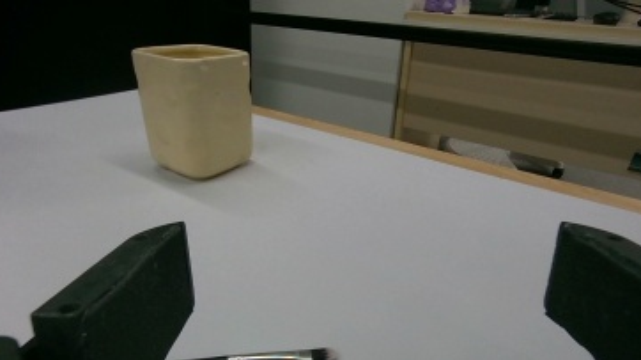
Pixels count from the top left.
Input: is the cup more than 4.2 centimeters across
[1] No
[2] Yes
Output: [2] Yes
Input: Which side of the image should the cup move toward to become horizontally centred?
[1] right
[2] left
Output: [1] right
